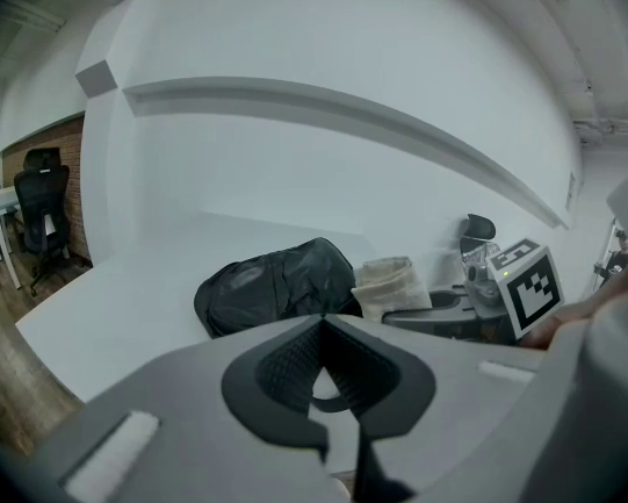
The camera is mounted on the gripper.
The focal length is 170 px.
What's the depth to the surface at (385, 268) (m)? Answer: 0.196
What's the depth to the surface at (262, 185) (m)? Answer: 0.914
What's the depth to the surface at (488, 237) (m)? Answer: 0.931
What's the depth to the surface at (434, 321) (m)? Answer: 0.150
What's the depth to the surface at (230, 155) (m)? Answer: 0.834
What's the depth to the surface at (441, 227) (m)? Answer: 1.065
